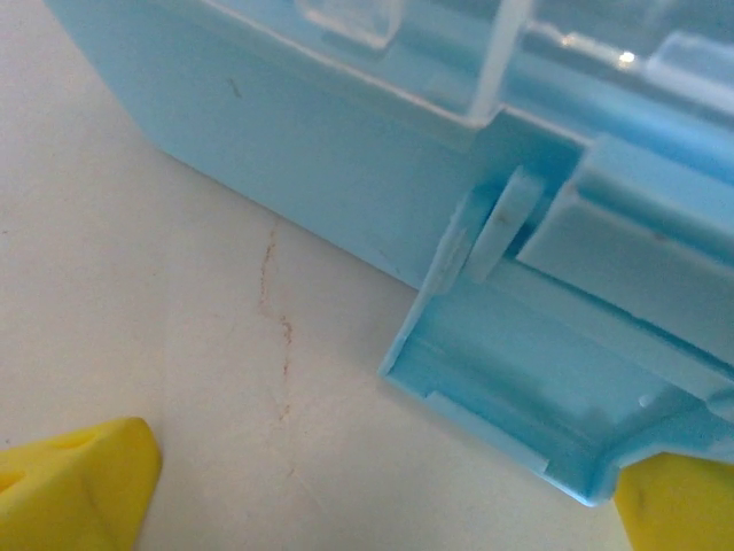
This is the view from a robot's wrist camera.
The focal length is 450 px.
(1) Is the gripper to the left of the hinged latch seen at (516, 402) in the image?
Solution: Yep.
